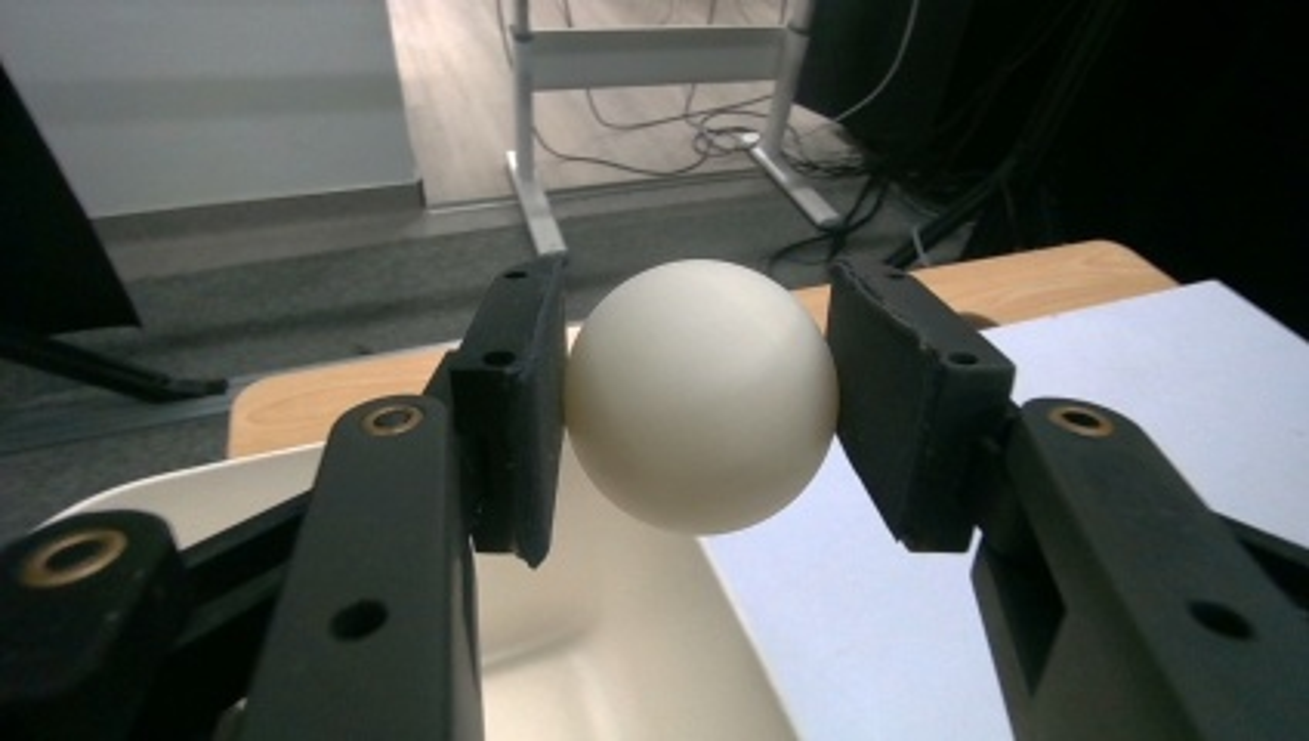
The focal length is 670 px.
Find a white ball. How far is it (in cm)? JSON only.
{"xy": [702, 372], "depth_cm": 10.3}
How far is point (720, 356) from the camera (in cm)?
10.4
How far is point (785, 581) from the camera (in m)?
0.347
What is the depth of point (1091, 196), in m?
1.491
